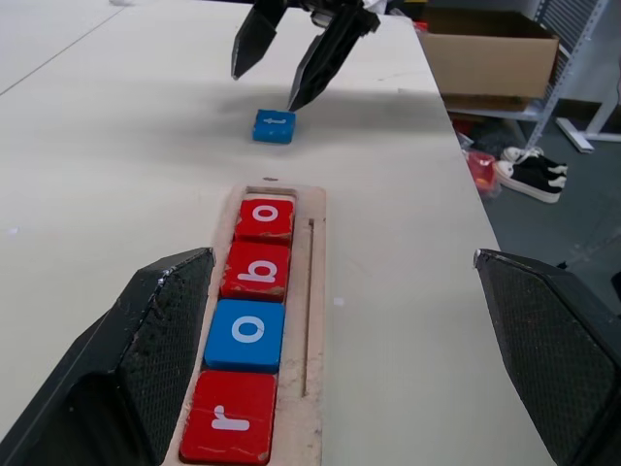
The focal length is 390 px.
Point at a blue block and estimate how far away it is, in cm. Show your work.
Location: (245, 340)
Edge pixels: (208, 333), (281, 339)
Span in pixels = √((281 − 208)² + (339 − 333)²) = 73 px
Actual span ≈ 3.1 cm
Depth = focal length × actual span / span in pixels = 390 × 3.1 / 73 = 16.6 cm
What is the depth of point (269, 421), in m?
0.141
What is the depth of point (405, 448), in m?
0.147
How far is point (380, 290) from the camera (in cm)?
20.2
